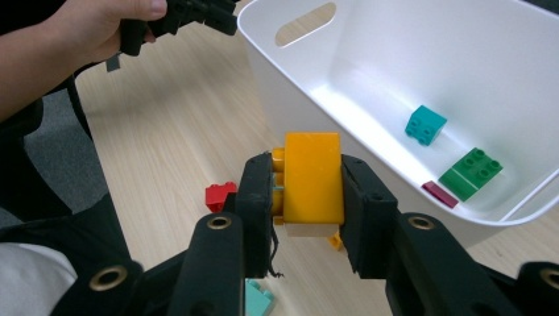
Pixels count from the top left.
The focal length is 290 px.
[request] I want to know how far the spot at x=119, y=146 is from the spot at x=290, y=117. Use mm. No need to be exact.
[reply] 255 mm.
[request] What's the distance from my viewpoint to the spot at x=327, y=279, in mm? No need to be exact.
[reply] 264 mm.
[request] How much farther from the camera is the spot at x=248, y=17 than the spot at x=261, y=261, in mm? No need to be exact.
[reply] 179 mm.
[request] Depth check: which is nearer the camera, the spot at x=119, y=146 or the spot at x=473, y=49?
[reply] The spot at x=473, y=49.
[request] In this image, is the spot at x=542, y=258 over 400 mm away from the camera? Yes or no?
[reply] No.
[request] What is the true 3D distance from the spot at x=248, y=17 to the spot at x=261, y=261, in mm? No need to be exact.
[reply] 237 mm.
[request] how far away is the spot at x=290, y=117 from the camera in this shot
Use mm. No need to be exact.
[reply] 250 mm.
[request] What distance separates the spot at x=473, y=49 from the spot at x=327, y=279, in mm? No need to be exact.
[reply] 253 mm.
